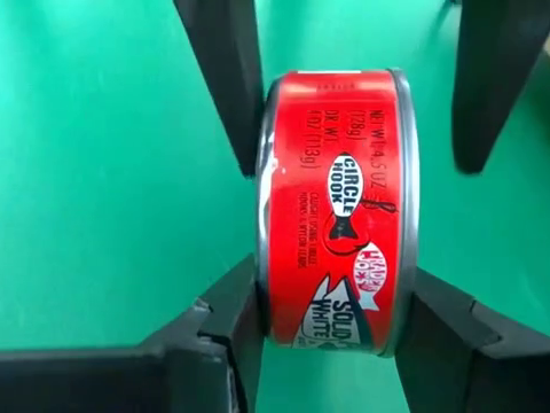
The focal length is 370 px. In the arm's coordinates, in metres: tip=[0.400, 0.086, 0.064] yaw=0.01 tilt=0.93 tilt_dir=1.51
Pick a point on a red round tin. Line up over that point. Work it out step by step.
Red round tin: pixel (331, 207)
Spot straight below the gripper: (324, 269)
Offset right in the image ≈ -0.005 m
Offset up in the image ≈ -0.001 m
Image right, in the arm's axes = (cos(yaw), sin(yaw)) = (cos(0.01), sin(0.01)) = (1.000, 0.010)
Image up, in the arm's axes = (-sin(yaw), cos(yaw)) = (-0.010, 1.000)
Move = offset right × image right + offset up × image up = -0.005 × (1.000, 0.010) + (-0.001) × (-0.010, 1.000) = (-0.005, -0.001) m
Goal = tip + move = (0.400, 0.086) + (-0.005, -0.001) = (0.395, 0.085) m
Distance to move = √((-0.005)² + (-0.001)²) = 0.005 m
Already lined up (within 0.02 m)? 0.005 < 0.02, so yes
